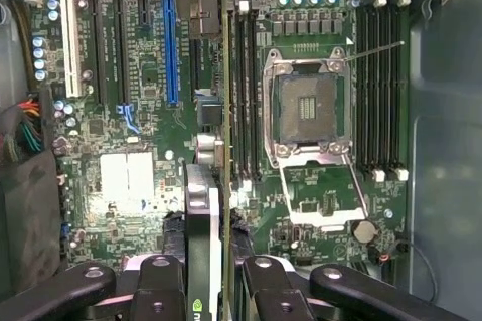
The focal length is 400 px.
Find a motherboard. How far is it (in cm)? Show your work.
Pixel: (127, 72)
Opposite edges: (54, 106), (405, 83)
Apparent size = sqrt((405 - 54)^2 + (106 - 83)^2) = 352 px
Physical size: about 29.4 cm
Depth = focal length * physical size / apparent size = 400 * 29.4 / 352 = 33.4 cm
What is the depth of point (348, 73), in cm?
33.1
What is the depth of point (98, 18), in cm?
31.9
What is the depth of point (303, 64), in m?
0.329
